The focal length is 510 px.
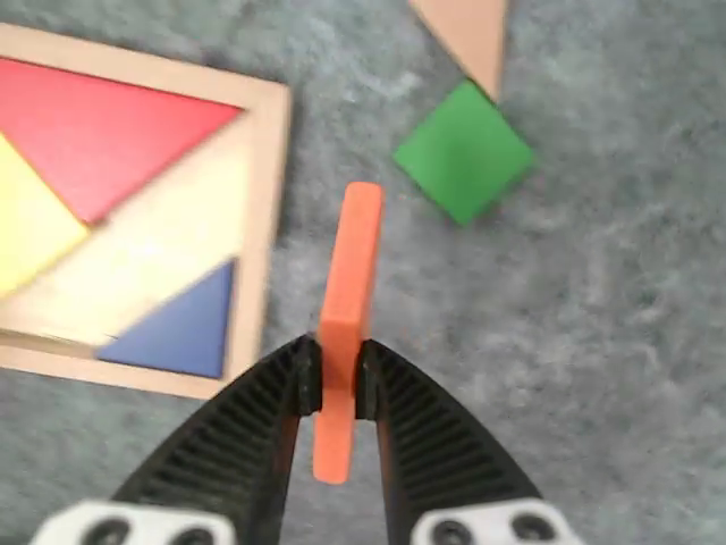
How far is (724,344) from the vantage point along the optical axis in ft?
0.69

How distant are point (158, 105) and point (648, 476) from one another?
0.25 m

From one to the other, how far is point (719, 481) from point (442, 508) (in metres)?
0.22

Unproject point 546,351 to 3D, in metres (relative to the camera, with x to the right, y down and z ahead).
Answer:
(0.077, 0.034, 0.209)

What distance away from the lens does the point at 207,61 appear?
17.4 centimetres

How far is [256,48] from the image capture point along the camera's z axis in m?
0.17

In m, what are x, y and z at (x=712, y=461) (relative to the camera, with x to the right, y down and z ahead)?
(0.158, 0.086, 0.227)

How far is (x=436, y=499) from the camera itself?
8.3cm

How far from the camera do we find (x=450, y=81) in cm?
17.7

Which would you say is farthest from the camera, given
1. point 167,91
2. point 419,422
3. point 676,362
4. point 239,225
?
point 676,362

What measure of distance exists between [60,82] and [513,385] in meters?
0.20

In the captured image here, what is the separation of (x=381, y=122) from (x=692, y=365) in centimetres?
16.1

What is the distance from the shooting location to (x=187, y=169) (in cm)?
18.3

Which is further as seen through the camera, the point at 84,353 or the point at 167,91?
the point at 84,353

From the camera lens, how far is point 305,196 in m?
0.19

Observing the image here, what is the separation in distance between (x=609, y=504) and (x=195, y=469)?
0.22 metres

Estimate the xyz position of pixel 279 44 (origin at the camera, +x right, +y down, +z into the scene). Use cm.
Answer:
(-2.6, -7.4, 17.3)

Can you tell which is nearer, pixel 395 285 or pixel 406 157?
pixel 406 157

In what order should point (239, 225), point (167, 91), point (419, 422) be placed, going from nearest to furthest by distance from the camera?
1. point (419, 422)
2. point (167, 91)
3. point (239, 225)

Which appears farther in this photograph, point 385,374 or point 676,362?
point 676,362

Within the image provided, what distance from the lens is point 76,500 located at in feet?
0.75

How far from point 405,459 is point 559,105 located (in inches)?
5.58

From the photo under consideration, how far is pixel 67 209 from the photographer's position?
18.0cm
